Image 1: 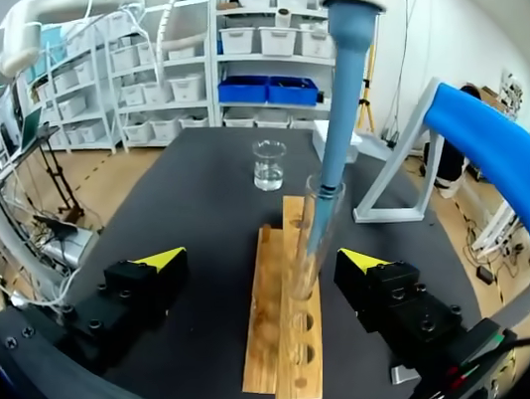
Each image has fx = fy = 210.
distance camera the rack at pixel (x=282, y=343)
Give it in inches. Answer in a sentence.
It's about 5.6 in away.
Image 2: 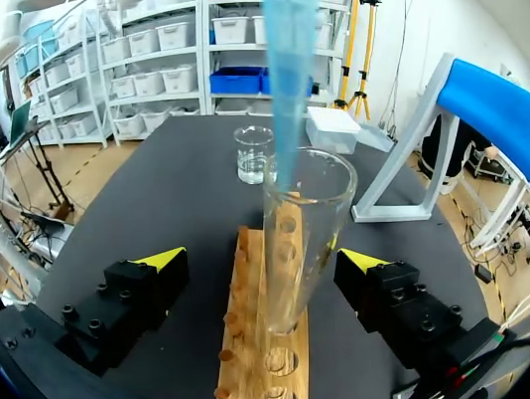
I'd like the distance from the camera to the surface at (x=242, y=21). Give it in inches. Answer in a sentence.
The depth is 46.4 in.
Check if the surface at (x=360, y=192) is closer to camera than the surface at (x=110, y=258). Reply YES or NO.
NO
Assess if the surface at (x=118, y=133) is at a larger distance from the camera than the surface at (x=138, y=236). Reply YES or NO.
YES
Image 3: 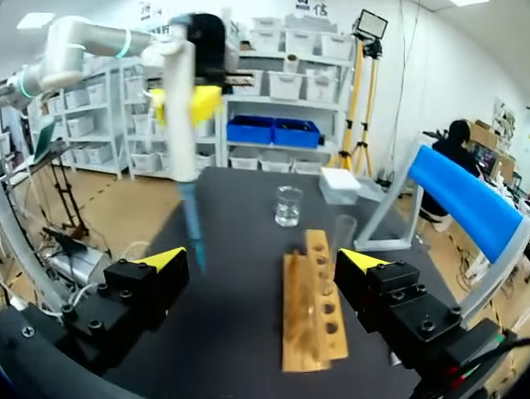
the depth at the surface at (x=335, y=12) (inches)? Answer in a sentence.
I'd estimate 60.2 in.
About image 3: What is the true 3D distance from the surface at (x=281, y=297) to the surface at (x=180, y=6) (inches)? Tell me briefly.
Close to 114.0 in.
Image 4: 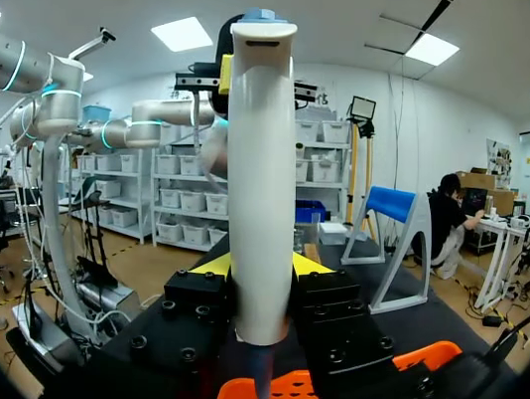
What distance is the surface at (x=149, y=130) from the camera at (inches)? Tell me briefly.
Approximately 25.9 in.
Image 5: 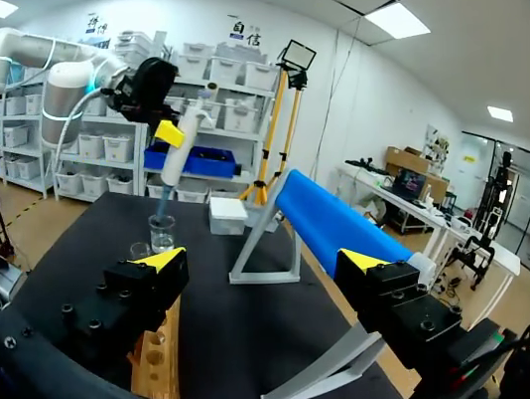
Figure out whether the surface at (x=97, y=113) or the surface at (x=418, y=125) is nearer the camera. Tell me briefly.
Looks like the surface at (x=97, y=113).
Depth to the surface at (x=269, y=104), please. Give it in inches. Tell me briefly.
Depth: 80.5 in.
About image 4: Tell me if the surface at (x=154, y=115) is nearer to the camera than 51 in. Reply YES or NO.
YES
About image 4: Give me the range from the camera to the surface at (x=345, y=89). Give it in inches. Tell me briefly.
Roughly 96.1 in from the viewpoint.
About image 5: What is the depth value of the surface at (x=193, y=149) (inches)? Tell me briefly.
Maybe 84.1 in.
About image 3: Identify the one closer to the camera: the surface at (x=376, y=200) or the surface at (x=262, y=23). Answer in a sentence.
The closer one is the surface at (x=376, y=200).
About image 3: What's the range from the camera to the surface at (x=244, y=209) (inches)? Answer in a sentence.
The surface at (x=244, y=209) sits about 23.0 in away.
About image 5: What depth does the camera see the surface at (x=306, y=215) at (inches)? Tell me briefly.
10.8 in or so.
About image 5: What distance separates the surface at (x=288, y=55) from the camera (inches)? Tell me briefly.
Somewhere near 54.8 in.
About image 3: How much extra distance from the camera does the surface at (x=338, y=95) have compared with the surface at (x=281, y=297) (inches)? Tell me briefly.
Estimated 63.5 in.
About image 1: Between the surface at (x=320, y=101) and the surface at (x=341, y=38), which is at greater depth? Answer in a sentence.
The surface at (x=320, y=101) is farther.
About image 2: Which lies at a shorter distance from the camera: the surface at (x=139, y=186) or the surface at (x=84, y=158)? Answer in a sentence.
The nearer one is the surface at (x=139, y=186).
